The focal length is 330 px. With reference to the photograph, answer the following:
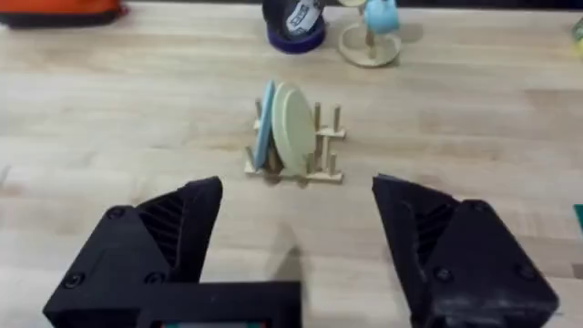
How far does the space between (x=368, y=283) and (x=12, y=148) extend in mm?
532

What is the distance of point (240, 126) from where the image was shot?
48.7cm

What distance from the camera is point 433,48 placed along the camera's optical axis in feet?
1.79

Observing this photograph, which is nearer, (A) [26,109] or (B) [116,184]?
(B) [116,184]

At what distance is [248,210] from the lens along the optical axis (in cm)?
42.6

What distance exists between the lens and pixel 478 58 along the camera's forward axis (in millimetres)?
530

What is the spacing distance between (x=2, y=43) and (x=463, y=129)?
2.586 ft

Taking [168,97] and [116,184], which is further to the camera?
[168,97]

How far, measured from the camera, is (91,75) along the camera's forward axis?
1.798 feet

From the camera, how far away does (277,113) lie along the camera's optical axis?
14.11 inches

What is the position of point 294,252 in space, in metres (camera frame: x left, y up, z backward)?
(0.001, -0.112, -0.399)

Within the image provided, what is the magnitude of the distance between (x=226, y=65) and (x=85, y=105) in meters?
0.23

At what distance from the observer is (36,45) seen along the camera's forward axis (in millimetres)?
589

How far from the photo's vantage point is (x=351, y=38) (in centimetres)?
55.1

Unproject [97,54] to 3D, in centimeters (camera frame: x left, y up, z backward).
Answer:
(34.1, 18.1, -57.1)

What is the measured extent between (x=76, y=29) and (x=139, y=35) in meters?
0.12

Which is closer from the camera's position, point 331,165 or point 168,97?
point 331,165
